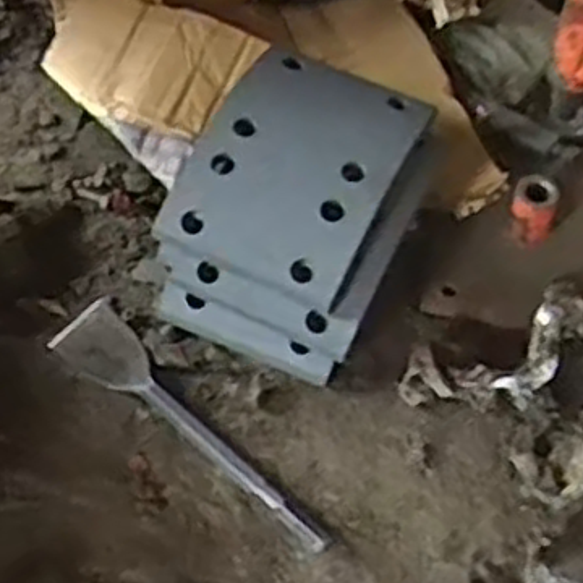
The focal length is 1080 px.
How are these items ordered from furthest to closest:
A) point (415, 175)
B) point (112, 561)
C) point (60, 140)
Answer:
point (60, 140), point (415, 175), point (112, 561)

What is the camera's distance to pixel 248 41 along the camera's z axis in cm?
85.0

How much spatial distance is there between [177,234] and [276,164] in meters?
0.084

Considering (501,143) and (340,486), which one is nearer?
(340,486)

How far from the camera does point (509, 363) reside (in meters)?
0.750

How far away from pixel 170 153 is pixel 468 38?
0.280 metres

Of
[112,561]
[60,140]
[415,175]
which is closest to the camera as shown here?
[112,561]

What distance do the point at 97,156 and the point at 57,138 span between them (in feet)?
0.131

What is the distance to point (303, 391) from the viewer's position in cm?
75.0

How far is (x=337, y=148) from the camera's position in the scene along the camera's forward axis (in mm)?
732

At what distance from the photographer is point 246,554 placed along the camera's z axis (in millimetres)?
686

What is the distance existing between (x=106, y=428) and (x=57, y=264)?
0.142m

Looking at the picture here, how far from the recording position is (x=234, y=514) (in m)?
0.699

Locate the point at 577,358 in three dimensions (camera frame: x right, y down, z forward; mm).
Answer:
(190, 45, 740)

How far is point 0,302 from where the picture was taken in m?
0.760

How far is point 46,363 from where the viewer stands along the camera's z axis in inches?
29.45

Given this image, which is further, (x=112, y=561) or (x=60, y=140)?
(x=60, y=140)

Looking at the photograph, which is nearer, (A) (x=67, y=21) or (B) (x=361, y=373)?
(B) (x=361, y=373)

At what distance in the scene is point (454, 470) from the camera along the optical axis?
0.719 meters

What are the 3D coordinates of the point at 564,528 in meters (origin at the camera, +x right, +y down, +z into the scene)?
(0.171, 0.149, 0.696)

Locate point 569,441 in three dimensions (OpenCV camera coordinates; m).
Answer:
(0.180, 0.097, 0.721)

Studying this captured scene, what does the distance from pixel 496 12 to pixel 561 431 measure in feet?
1.193

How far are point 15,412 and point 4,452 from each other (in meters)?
0.031
